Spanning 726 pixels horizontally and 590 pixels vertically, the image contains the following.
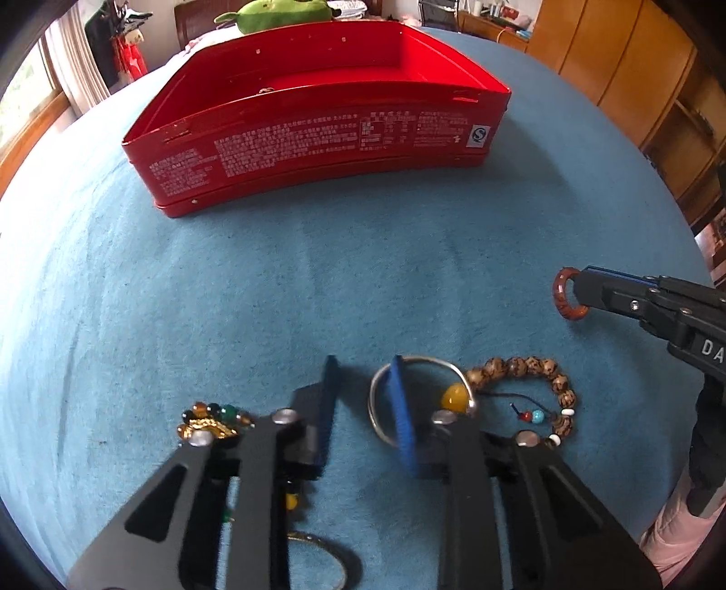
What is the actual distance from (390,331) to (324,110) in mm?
114

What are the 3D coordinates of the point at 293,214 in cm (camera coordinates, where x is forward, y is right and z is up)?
(15.0, -4.0, 4.7)

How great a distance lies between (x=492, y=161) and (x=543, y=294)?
0.377ft

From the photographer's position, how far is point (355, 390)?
11.6cm

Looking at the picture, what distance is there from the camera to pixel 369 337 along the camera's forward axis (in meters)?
0.12

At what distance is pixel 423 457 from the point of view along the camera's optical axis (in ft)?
0.22

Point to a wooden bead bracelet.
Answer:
(534, 368)

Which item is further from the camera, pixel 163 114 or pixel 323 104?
pixel 163 114

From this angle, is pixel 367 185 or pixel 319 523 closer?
pixel 319 523

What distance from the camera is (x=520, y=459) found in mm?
59

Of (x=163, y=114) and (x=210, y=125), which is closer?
(x=210, y=125)

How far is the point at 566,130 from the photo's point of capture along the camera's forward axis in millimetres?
240

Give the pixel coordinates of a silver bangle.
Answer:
[380, 422]

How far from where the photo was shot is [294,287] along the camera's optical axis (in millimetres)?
133

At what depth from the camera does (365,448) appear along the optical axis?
0.11 m

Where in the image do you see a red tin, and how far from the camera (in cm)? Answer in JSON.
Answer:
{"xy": [317, 132], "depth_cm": 12.7}

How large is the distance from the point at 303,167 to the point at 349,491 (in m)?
0.17

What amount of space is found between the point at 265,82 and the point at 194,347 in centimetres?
29.3

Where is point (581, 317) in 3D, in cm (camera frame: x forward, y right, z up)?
(12.0, 12.1, -1.1)

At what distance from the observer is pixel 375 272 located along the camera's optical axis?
138mm
